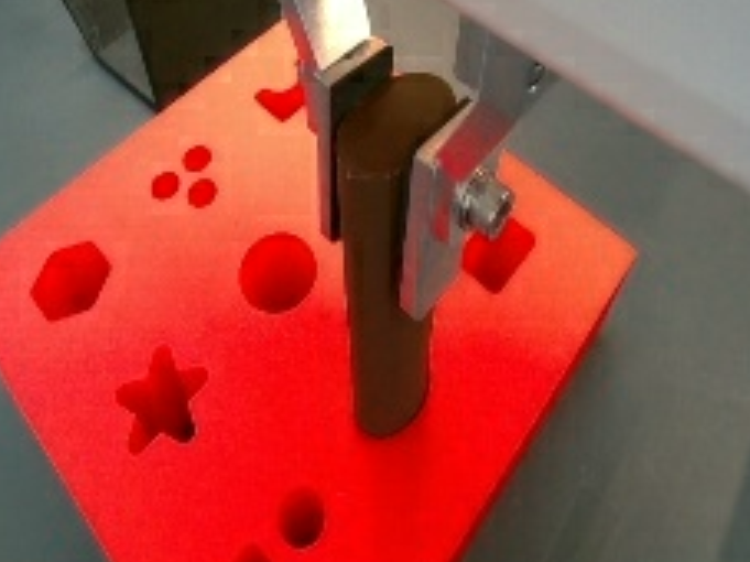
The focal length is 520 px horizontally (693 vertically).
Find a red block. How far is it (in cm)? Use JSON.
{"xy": [282, 557], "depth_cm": 18.3}
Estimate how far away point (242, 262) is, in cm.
23.8
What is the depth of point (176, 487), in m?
0.193
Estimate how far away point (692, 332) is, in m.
0.277
